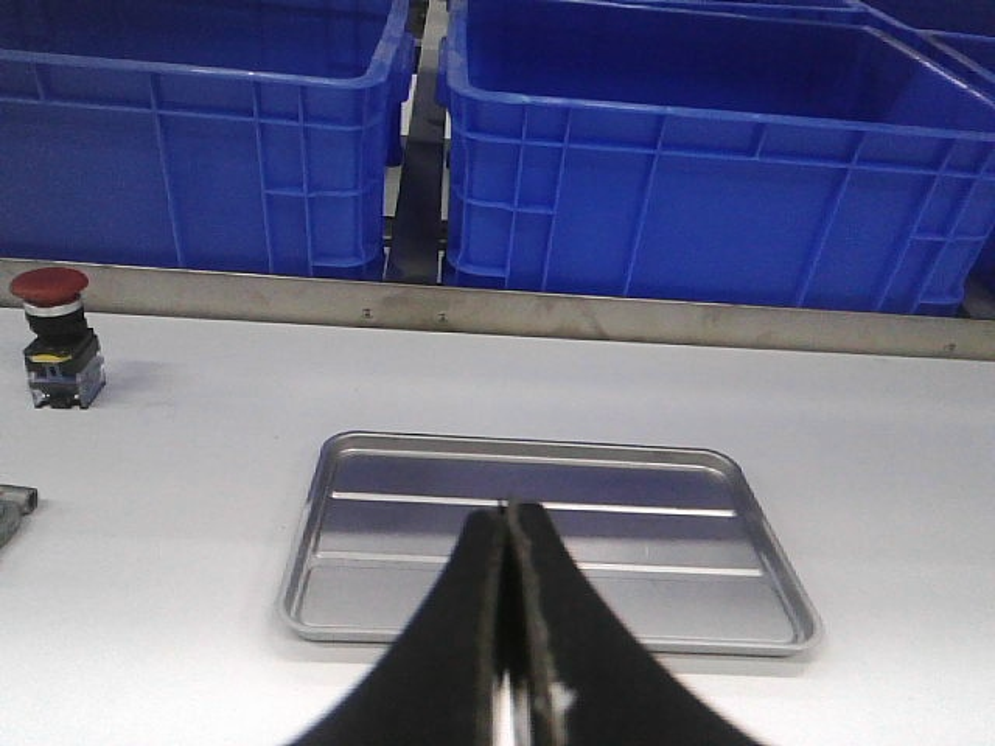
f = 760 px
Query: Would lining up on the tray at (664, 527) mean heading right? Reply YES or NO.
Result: YES.
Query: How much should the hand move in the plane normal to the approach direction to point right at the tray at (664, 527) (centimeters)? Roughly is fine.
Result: It's 9 cm to the right and 16 cm down.
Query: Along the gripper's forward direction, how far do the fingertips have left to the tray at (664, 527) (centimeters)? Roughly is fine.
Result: That'd be 25 cm.
